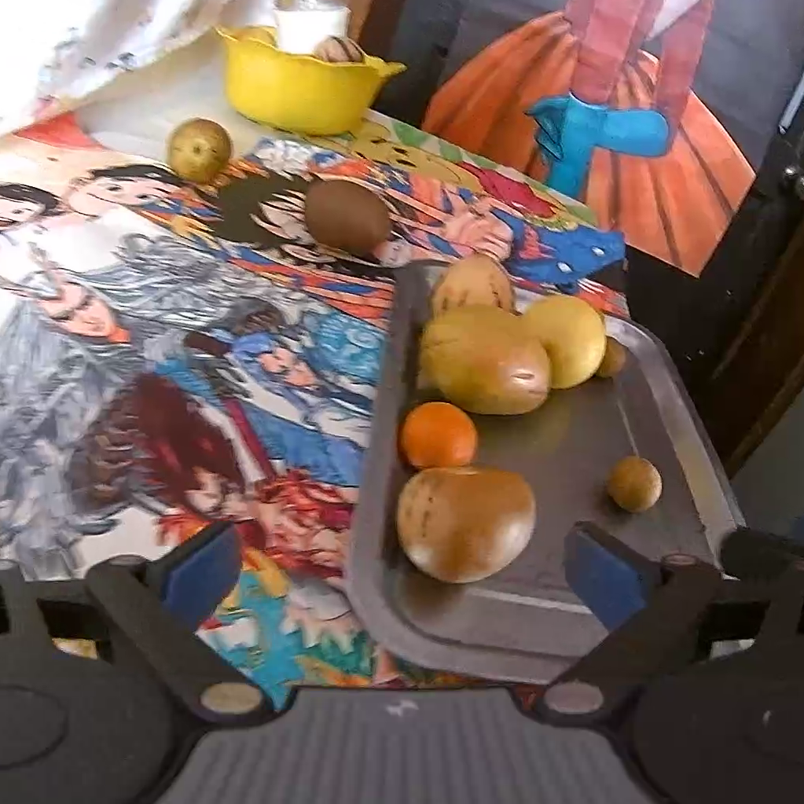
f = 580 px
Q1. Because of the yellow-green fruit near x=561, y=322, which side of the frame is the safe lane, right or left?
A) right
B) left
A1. B

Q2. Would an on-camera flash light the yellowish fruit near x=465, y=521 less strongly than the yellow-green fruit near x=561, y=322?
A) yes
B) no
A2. B

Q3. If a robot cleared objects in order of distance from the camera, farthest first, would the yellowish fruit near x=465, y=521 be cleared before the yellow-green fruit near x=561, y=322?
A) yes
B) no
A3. B

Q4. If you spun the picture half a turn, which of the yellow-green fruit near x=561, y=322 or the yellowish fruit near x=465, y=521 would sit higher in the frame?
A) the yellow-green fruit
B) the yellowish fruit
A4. B

